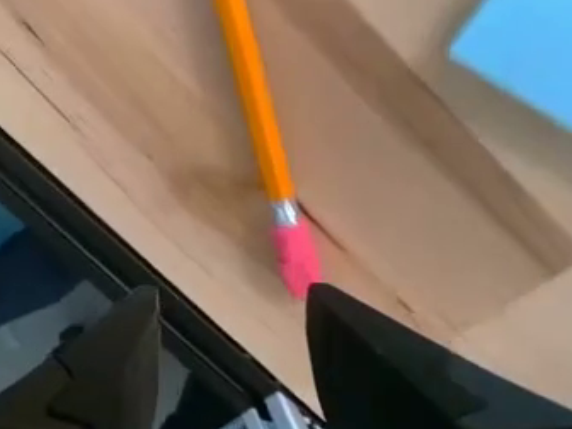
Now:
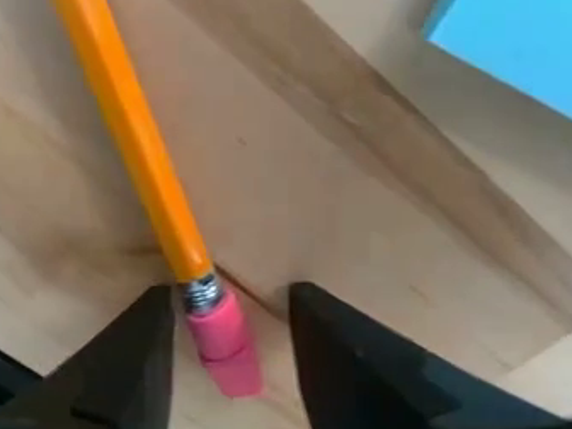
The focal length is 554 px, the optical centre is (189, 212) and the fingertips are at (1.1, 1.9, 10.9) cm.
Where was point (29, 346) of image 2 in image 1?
[160, 252]
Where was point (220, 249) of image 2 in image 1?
[300, 188]
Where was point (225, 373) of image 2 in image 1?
[292, 274]
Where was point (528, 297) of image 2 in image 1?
[518, 248]
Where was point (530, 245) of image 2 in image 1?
[522, 209]
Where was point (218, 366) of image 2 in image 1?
[288, 268]
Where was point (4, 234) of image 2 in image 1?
[157, 167]
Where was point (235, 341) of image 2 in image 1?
[303, 252]
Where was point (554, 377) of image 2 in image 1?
[537, 312]
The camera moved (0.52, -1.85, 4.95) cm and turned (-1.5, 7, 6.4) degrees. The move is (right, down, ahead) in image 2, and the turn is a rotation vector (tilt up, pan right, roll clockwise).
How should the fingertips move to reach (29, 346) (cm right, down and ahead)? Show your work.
Match in image 1: (160, 252)
Lens distortion: small
Without the rotation = (160, 252) rotated by (1.5, -7, -6.4) degrees = (96, 245)
Parallax in y = 245 - 346 = -101 px
Pixels from centre = 245 - 212 = 33 px
Depth = (focal length · move down - pixels from centre · move ahead) / parallax = (554 · (-1.85) - 33 · 4.95) / (-101) = (-1024.9 - 163.35) / (-101) = -1188.25 / (-101) = 11.8 cm
Right of the camera = (x - centre x) · depth / focal length = (29 - 189) · 11.8 / 554 = -3.4 cm
Down from the camera = (y - centre y) · depth / focal length = (346 - 212) · 11.8 / 554 = 2.9 cm
From the fingertips = (right, down, depth) - fingertips = (-3.4, 2.9, 11.8) - (1.1, 1.9, 10.9) = (-4.5, 1.0, 0.9) cm
Between the fingers? maybe
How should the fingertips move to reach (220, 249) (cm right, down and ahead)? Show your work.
Match in image 1: (300, 188)
Lens distortion: small
Without the rotation = (300, 188) rotated by (1.5, -7, -6.4) degrees = (227, 166)
Parallax in y = 166 - 249 = -83 px
Pixels from centre = 166 - 212 = -46 px
Depth = (focal length · move down - pixels from centre · move ahead) / parallax = (554 · (-1.85) - (-46) · 4.95) / (-83) = (-1024.9 - (-227.7)) / (-83) = -797.2 / (-83) = 9.6 cm
Right of the camera = (x - centre x) · depth / focal length = (220 - 189) · 9.6 / 554 = 0.5 cm
Down from the camera = (y - centre y) · depth / focal length = (249 - 212) · 9.6 / 554 = 0.6 cm
From the fingertips = (right, down, depth) - fingertips = (0.5, 0.6, 9.6) - (1.1, 1.9, 10.9) = (-0.6, -1.3, -1.3) cm
Between the fingers? maybe
